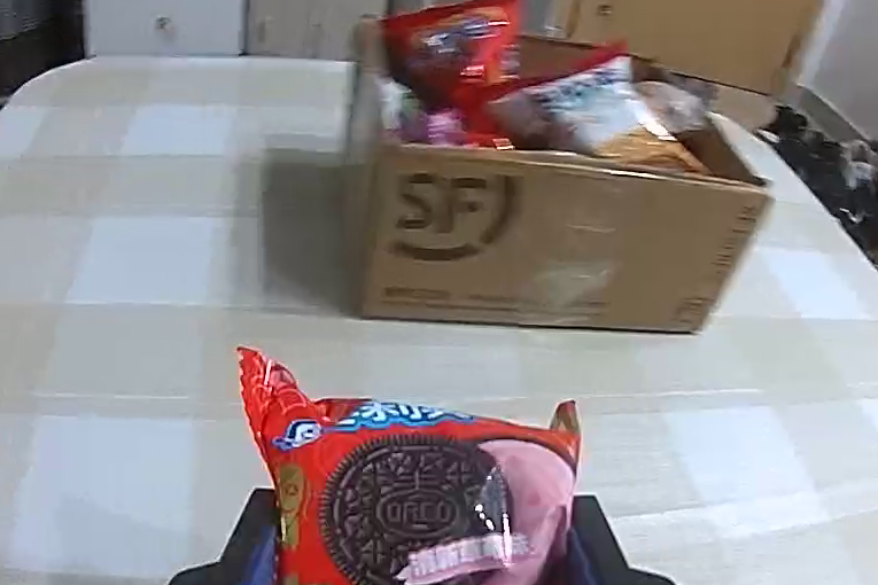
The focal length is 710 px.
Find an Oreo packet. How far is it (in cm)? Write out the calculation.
Location: (416, 525)
Opposite edges: (279, 531), (567, 527)
Apparent size = √((567 - 279)² + (531 - 527)²) = 288 px
Actual size ≈ 4.7 cm
Distance = focal length × actual size / apparent size = 710 × 4.7 / 288 = 11.6 cm
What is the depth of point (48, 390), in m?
0.33
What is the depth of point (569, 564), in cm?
10.7
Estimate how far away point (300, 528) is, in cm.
11.1
